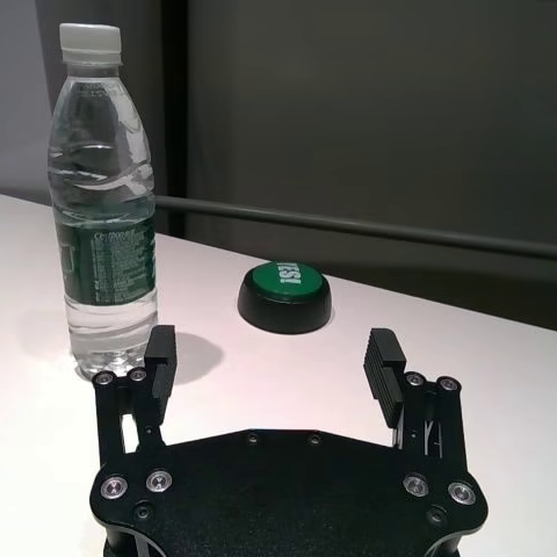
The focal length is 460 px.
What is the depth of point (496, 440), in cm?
29.1
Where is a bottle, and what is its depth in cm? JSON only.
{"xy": [101, 176], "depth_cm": 24.7}
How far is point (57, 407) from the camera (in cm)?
29.6
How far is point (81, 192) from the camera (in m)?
0.247
